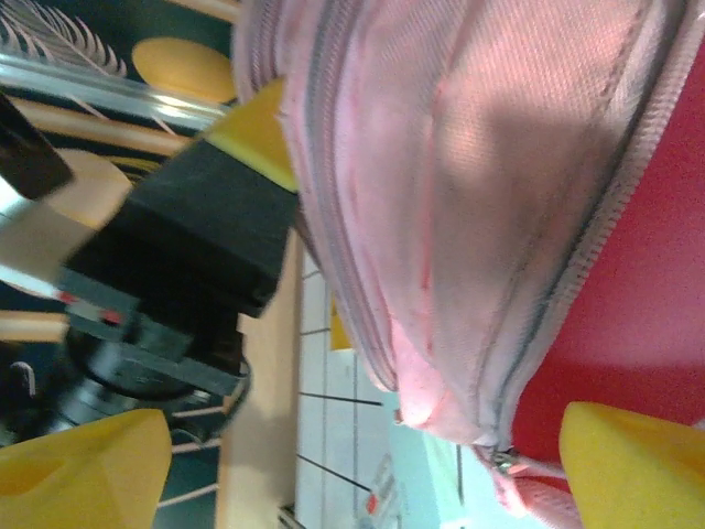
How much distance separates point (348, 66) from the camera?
0.393ft

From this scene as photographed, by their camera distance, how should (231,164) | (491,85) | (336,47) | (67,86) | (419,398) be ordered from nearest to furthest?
(491,85), (336,47), (231,164), (419,398), (67,86)

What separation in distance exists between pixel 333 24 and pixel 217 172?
57mm

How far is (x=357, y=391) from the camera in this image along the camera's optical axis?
56.2 centimetres

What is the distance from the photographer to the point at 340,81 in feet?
0.402

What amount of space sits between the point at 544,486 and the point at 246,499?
70.4cm

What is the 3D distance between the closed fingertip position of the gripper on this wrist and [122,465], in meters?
0.046

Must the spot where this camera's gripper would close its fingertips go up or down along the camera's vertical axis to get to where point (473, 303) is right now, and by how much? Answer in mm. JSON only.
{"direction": "up", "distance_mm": 25}

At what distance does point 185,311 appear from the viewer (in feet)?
0.476

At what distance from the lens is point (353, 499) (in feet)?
1.783

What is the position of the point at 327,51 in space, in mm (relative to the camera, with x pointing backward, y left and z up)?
(-121, 7, 61)

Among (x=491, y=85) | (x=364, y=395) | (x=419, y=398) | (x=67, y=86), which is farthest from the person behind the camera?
(x=67, y=86)

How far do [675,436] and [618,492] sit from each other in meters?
0.013

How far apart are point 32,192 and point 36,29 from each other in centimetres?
72.0

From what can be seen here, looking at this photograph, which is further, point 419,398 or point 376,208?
point 419,398

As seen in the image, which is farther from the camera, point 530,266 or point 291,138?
point 291,138

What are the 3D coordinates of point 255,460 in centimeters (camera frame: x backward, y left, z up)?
(-77.1, 17.3, -34.0)

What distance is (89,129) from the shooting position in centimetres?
75.8

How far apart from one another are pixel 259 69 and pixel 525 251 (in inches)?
4.36

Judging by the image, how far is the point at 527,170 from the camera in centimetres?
10.1

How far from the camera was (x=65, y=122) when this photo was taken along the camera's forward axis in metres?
0.742

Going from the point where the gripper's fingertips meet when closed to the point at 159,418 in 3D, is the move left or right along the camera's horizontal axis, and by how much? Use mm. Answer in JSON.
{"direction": "left", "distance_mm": 43}

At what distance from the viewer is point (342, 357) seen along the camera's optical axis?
616mm

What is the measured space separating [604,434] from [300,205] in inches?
4.36

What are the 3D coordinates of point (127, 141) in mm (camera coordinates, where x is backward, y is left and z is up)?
(-783, 408, 231)

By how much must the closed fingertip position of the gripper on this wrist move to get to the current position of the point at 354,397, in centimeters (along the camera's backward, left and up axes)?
(-47.7, 0.0, -13.3)

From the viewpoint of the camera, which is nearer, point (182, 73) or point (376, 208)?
point (376, 208)
